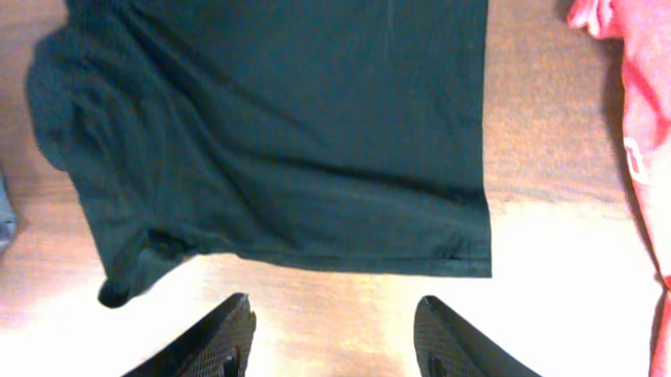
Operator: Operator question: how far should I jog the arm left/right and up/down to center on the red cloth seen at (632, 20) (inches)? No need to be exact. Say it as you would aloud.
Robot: right: ten inches and up: three inches
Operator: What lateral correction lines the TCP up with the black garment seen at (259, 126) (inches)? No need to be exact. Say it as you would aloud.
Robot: left: four inches
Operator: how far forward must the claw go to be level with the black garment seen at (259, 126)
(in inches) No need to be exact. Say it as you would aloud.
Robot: thirteen inches
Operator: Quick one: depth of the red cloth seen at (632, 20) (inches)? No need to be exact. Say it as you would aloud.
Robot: twelve inches
